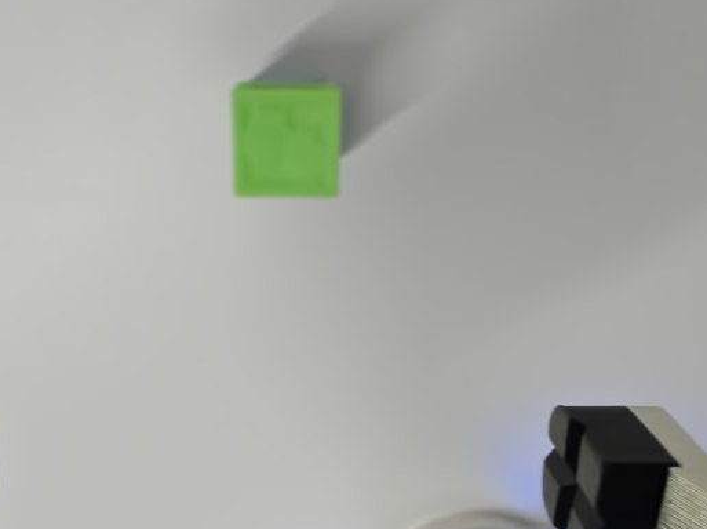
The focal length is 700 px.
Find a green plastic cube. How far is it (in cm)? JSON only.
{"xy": [288, 123], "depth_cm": 34.4}
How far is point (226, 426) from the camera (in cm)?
51.3
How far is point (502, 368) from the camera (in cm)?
49.8
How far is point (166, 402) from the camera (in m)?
0.508
